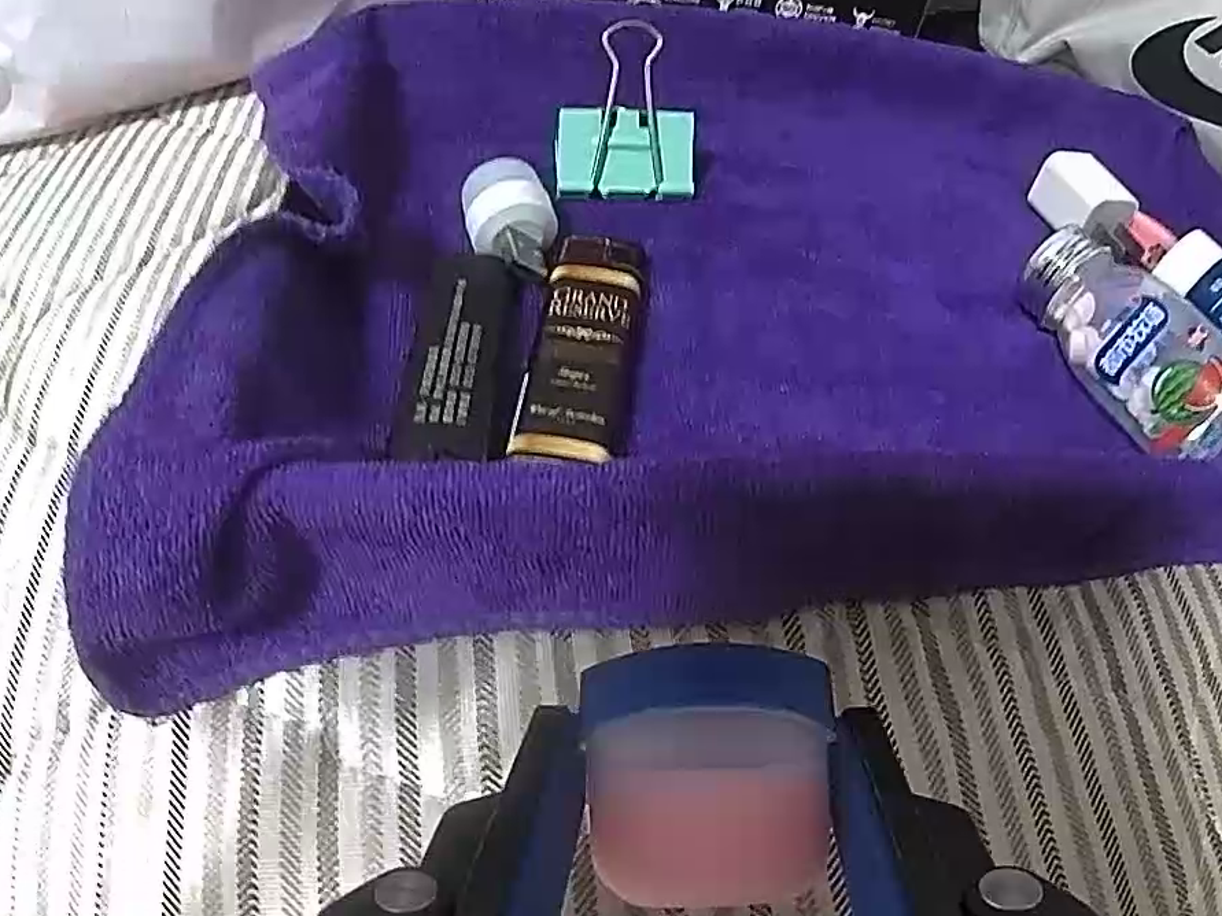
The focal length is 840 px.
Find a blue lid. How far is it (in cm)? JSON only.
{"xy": [713, 675], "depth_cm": 11.0}
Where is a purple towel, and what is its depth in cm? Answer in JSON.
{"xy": [851, 421], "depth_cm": 20.4}
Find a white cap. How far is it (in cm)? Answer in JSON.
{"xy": [1071, 192], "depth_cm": 25.8}
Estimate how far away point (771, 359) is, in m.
0.21
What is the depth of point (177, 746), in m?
0.14
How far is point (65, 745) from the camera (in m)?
0.13
